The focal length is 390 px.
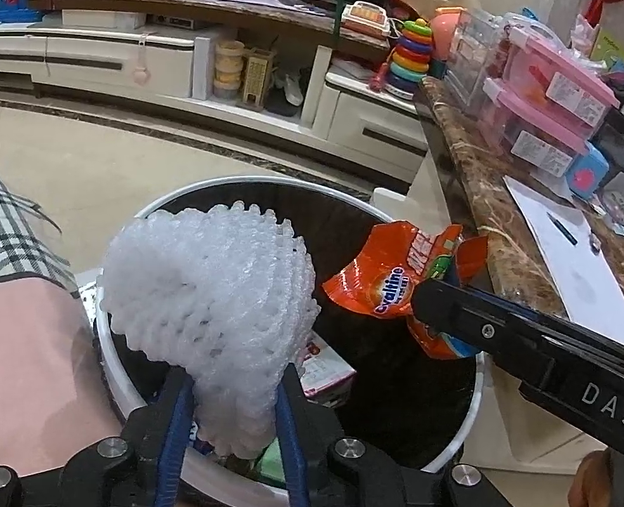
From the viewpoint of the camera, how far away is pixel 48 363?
0.149 m

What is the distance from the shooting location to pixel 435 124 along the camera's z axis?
65.9 cm

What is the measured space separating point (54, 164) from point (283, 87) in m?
0.797

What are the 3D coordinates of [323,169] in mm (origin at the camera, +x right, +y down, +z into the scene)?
(40, -268, 1234)

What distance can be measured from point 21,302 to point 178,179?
0.944 metres

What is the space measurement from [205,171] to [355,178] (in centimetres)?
47.2

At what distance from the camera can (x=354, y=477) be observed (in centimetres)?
6.9

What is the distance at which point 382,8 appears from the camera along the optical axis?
1.040 metres

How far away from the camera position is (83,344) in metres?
0.166

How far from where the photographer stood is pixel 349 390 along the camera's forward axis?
274mm

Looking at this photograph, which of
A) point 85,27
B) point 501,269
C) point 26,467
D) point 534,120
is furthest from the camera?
point 85,27

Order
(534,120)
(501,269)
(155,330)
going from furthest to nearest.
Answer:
(534,120) → (501,269) → (155,330)

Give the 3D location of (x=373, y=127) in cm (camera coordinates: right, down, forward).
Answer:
(19.3, -36.7, 111.0)

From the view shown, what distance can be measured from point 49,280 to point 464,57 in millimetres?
806

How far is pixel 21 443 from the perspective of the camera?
120mm

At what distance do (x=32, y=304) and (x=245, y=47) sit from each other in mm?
1173

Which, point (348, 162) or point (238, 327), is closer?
point (238, 327)

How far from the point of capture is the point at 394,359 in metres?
0.257

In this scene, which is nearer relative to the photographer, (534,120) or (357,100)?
(534,120)

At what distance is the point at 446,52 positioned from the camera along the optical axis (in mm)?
952

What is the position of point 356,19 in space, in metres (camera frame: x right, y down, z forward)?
(0.162, -0.679, 0.999)

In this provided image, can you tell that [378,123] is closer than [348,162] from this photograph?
Yes

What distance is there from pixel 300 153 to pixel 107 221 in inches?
25.03
